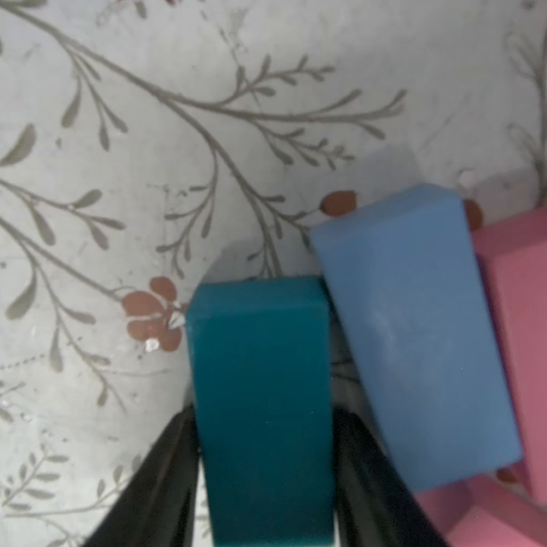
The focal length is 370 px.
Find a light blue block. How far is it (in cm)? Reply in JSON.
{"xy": [413, 333], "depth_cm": 7.6}
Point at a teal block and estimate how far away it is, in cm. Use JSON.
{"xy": [260, 350], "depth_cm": 7.7}
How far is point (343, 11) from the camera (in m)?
0.076
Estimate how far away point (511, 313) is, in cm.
7.5
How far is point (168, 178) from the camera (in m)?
0.083
